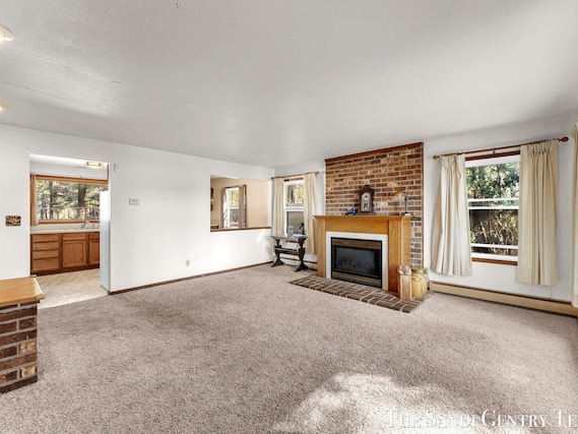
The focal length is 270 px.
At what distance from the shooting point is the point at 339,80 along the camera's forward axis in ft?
7.52

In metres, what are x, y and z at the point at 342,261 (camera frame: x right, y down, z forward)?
(1.01, 0.84, 5.00)

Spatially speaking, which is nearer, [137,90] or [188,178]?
[137,90]

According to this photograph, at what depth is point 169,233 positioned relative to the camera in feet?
16.0

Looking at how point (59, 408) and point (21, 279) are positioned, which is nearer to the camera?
point (59, 408)

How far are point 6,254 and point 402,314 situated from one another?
5.02 meters

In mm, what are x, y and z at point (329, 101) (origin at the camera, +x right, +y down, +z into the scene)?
(413, -1175, 2711)

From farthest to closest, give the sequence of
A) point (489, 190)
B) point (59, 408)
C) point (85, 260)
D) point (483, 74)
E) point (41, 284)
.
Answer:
point (85, 260) → point (41, 284) → point (489, 190) → point (483, 74) → point (59, 408)

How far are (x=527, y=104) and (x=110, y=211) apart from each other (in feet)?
18.3

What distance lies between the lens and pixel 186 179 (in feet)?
16.8

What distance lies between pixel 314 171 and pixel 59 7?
471 centimetres

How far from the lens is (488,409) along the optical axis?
1.67 meters

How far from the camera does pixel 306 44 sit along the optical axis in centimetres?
178

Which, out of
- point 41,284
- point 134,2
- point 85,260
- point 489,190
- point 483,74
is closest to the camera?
point 134,2

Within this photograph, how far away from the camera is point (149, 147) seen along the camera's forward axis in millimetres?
4598

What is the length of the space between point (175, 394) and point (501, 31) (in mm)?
3155

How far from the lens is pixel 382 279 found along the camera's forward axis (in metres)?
4.37

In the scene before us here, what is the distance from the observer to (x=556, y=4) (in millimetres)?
1442

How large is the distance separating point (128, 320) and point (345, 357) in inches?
98.4

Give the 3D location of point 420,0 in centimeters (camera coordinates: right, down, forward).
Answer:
(70, -115, 141)

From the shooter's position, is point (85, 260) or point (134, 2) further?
point (85, 260)

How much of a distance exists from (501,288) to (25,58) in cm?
556

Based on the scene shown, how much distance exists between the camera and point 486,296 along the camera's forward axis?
3.76 meters
